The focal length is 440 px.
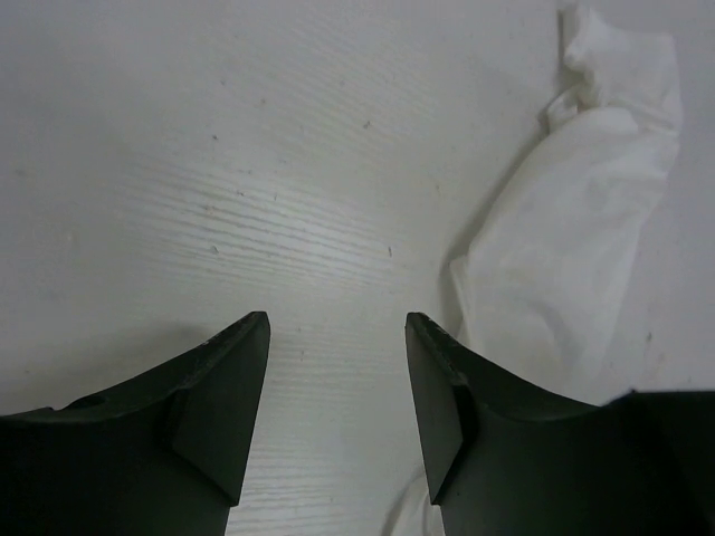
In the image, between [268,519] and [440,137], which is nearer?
[268,519]

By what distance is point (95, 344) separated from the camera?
15.2 centimetres

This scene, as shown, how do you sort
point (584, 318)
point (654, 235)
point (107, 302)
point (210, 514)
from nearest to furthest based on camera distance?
point (210, 514)
point (107, 302)
point (584, 318)
point (654, 235)

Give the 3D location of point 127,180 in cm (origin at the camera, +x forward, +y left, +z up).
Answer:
(15.9, 8.1, 3.4)

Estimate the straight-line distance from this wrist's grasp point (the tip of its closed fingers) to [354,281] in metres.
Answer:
0.065

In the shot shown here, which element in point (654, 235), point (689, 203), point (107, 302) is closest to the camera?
point (107, 302)

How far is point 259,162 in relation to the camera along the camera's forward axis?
187 mm

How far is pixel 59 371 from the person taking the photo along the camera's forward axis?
0.146 meters

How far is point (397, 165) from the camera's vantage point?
0.229m

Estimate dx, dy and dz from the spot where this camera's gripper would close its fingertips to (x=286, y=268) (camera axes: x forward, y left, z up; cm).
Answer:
(4.3, 2.3, 1.9)

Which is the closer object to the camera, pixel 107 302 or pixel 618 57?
pixel 107 302

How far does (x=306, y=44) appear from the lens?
20.1 centimetres

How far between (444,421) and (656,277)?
40.0 centimetres

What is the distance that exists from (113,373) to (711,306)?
567 mm

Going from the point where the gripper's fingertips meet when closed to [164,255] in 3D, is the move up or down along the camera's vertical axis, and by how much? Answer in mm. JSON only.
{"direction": "up", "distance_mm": 24}

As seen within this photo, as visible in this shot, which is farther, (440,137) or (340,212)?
(440,137)

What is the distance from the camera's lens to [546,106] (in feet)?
1.003

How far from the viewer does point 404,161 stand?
0.761ft

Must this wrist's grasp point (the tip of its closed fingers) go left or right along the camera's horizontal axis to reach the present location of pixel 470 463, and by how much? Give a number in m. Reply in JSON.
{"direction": "right", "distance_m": 0.026}

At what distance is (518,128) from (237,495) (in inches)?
10.70

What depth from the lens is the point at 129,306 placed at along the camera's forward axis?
158mm

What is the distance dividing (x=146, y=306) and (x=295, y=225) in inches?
2.77

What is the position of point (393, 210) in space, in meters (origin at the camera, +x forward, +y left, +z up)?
(0.227, -0.023, 0.033)

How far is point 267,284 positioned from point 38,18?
0.399 feet

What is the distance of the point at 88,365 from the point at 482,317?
0.665 feet

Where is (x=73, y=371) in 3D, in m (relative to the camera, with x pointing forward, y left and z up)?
(0.148, 0.095, -0.033)

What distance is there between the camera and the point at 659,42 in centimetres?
40.7
